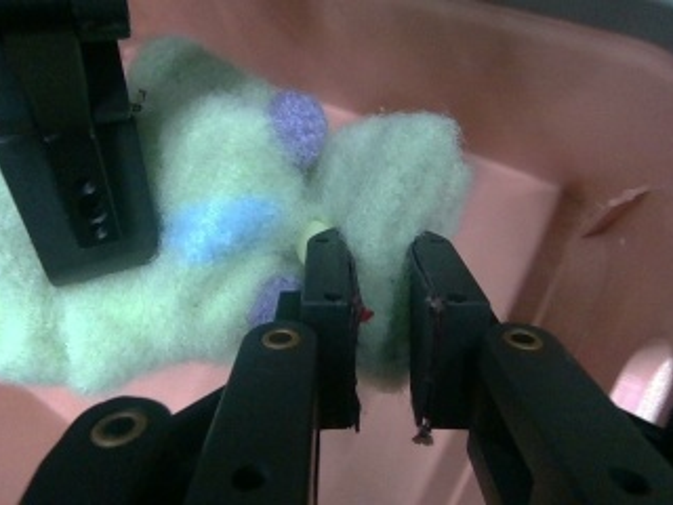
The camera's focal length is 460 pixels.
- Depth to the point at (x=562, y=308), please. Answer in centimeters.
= 15.0
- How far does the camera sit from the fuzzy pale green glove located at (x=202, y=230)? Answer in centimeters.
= 8.9
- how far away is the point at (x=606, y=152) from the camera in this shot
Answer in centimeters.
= 12.0
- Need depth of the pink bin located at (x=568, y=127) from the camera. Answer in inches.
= 4.8
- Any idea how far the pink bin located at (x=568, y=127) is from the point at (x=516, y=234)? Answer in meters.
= 0.046
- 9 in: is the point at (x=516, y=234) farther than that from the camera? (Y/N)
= N
